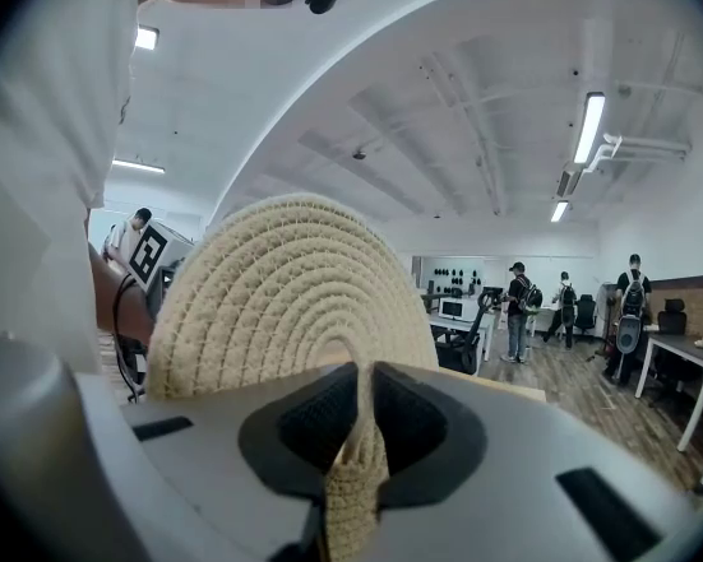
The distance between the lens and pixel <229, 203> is 265.6 centimetres.
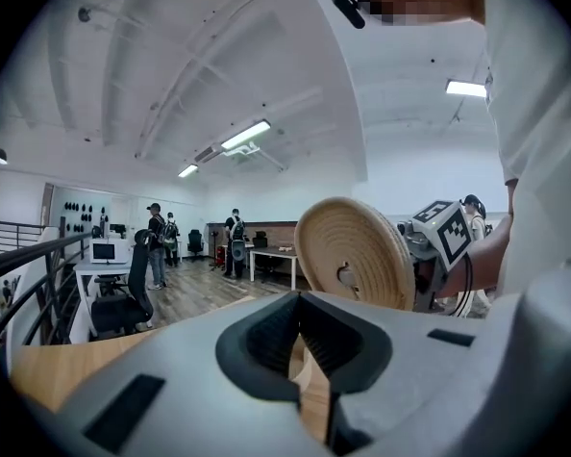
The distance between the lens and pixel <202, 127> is 262.6 centimetres.
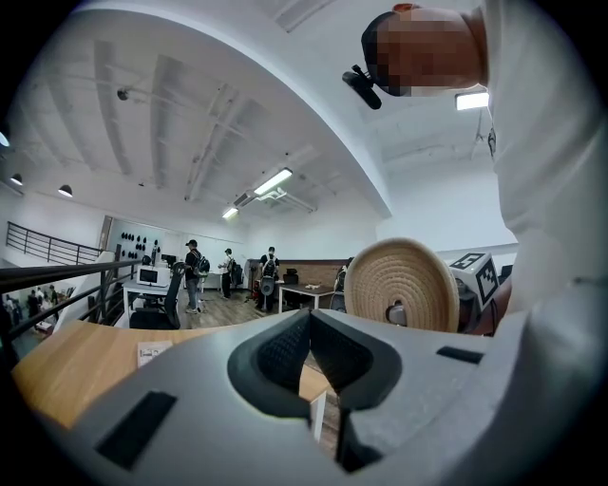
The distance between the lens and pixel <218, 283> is 509.4 centimetres.
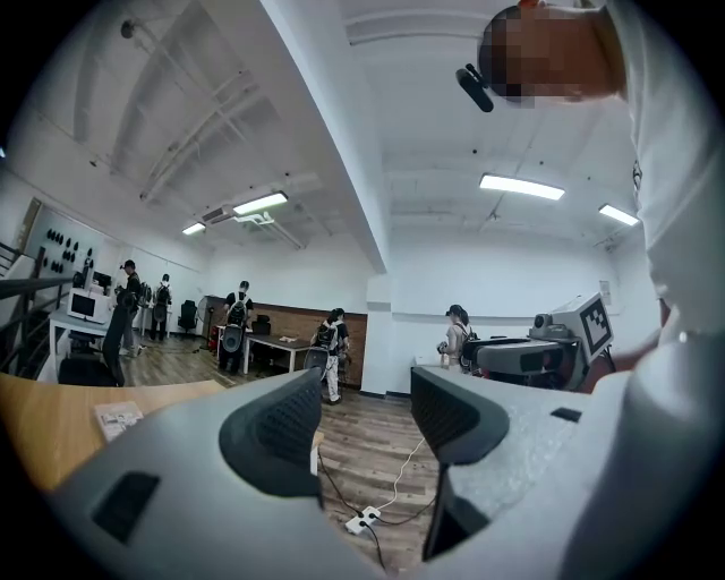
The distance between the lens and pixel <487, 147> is 156.5 centimetres.
